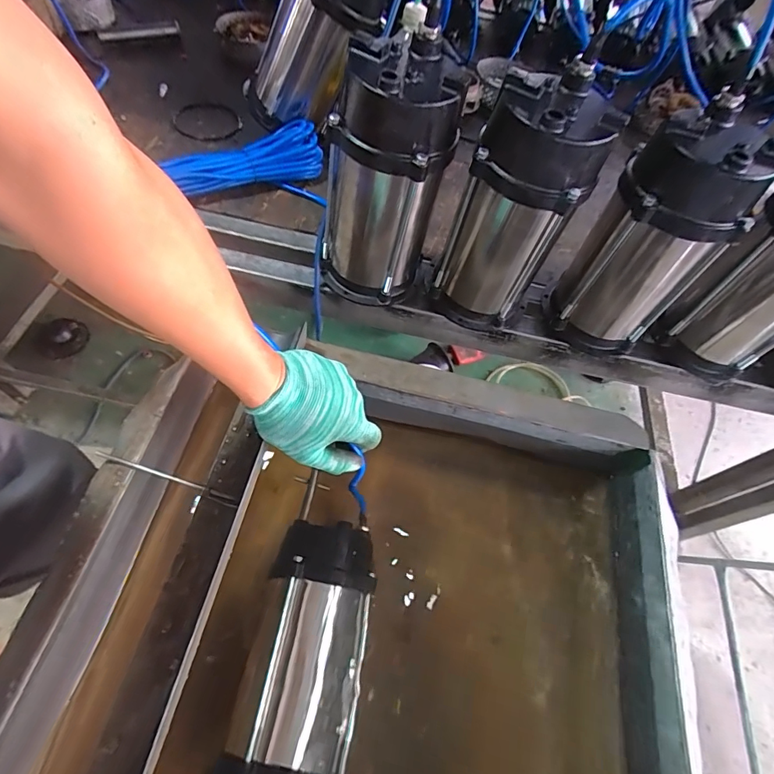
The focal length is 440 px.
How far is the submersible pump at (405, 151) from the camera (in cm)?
49.1
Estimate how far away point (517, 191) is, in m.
0.451
